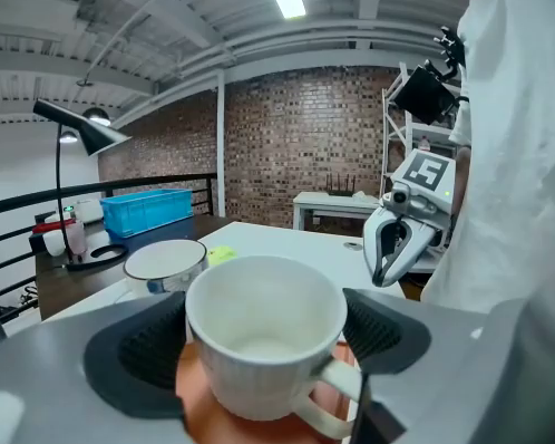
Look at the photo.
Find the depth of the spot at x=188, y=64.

5.7 feet

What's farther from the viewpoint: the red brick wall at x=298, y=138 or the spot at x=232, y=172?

The spot at x=232, y=172

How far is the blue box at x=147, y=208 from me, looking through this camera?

2.0 feet

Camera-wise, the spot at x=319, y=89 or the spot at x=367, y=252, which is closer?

The spot at x=367, y=252

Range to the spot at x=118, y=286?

0.9 feet

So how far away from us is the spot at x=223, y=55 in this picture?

5.1 feet

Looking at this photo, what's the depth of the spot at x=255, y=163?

7.5 feet

